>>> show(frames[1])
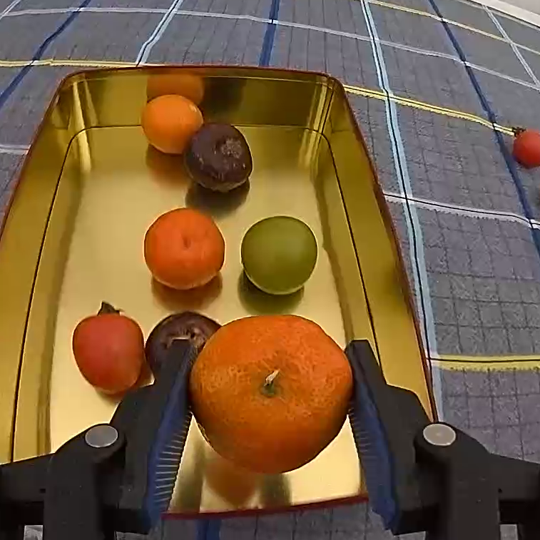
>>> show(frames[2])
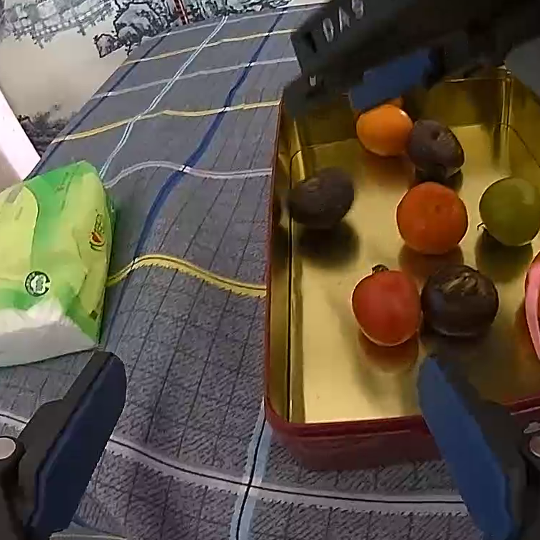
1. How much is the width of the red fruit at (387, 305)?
3.1 centimeters
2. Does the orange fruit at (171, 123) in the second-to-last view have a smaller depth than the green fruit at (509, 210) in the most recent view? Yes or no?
no
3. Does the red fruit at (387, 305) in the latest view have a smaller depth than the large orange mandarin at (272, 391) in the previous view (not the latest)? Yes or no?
no
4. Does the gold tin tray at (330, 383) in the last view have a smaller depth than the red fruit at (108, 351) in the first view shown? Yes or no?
no
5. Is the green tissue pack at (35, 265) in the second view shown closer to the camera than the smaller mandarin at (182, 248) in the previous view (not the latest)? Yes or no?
no
